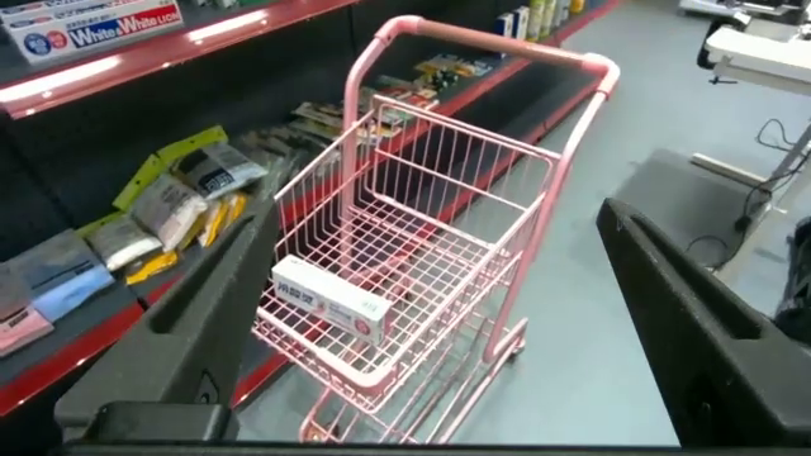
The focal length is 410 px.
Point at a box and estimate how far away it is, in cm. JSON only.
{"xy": [347, 305], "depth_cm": 59.8}
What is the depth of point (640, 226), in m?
0.115
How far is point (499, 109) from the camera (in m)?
2.080
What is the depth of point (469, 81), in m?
1.358
